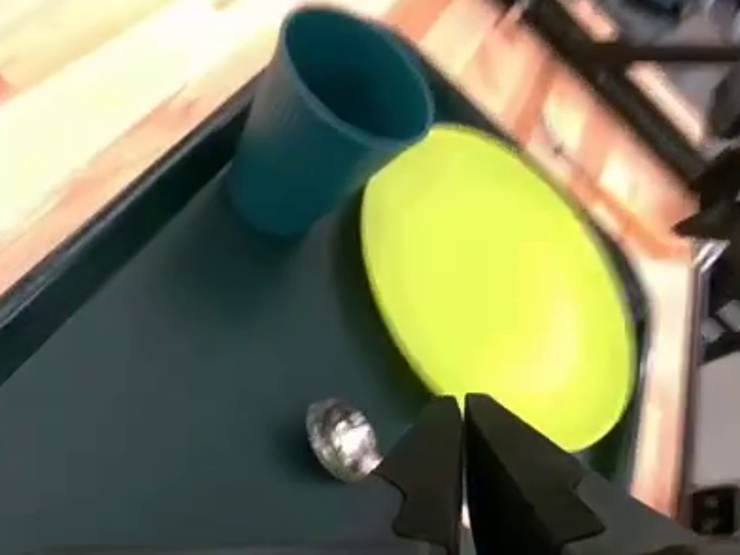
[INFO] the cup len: 0.119 m.
